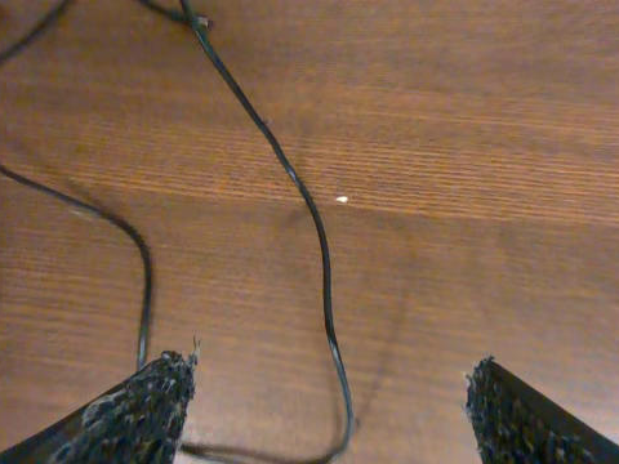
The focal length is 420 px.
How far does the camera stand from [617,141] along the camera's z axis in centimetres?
20.0

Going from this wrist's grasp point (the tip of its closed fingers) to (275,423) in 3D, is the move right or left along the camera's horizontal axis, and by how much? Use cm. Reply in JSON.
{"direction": "left", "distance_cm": 2.4}

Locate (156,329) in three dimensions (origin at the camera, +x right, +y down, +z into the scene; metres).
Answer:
(-0.088, 0.056, 0.247)

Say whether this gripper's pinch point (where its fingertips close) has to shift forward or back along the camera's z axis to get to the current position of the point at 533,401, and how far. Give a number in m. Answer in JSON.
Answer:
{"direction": "back", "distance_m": 0.022}

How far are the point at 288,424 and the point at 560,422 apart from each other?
18.8 centimetres

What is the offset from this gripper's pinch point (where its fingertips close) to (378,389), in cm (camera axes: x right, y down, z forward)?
(3.1, 5.0, 12.6)

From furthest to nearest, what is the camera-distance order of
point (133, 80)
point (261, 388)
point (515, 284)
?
point (133, 80) > point (261, 388) > point (515, 284)

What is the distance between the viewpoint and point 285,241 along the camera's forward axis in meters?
0.233

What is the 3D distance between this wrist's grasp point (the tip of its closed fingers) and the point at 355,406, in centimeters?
14.2

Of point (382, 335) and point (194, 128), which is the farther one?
point (194, 128)

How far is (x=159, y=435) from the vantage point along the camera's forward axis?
0.085 meters

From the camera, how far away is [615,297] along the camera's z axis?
198 millimetres

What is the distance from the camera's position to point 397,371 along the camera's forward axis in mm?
219

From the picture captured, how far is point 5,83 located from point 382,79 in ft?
0.767

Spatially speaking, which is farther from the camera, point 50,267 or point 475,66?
point 50,267

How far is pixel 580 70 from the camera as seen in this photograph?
0.672 ft

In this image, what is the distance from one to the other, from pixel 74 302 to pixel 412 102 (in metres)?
0.228

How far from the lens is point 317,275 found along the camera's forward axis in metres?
0.229

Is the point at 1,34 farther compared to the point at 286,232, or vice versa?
the point at 1,34

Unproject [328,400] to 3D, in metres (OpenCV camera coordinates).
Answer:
(0.010, 0.091, 0.226)

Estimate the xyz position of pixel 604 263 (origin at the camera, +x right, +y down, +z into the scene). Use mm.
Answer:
(148, 16, 200)

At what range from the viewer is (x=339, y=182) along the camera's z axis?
0.749 feet

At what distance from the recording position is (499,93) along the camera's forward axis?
213mm

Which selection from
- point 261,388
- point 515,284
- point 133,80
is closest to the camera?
point 515,284

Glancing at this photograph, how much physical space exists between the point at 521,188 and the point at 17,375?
31.2cm

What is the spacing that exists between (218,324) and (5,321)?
13.8cm
